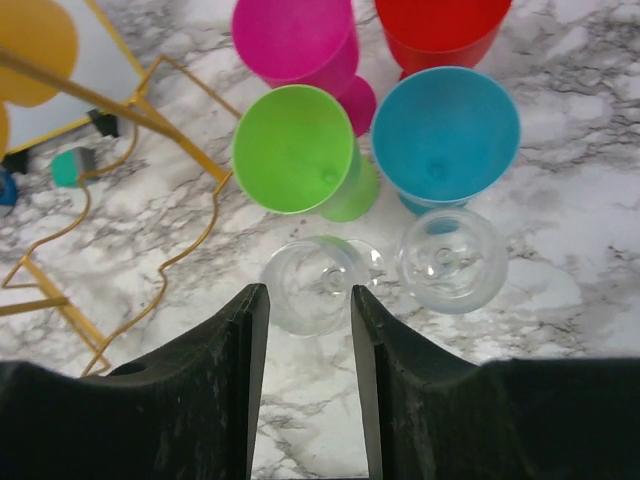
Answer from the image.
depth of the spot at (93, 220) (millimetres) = 492
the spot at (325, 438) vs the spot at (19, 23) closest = spot at (19, 23)
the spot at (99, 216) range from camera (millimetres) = 489
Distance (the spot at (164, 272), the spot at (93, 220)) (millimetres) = 123
